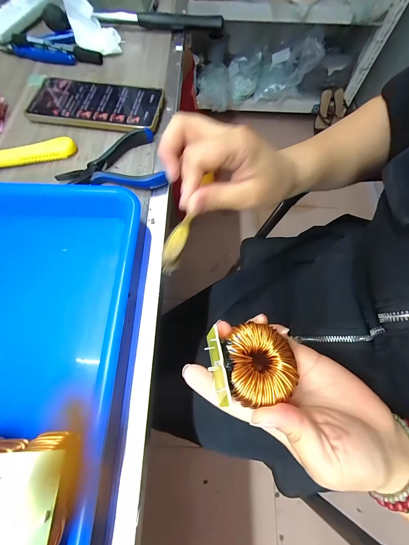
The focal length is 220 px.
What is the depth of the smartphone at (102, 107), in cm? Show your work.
Edges: (31, 99), (161, 112)
Real span across the view: about 16.8 cm
Span in the image = sqrt((161 - 31)^2 + (112 - 99)^2) = 131 px
Depth = focal length * real span / span in the image = 220 * 16.8 / 131 = 28.2 cm
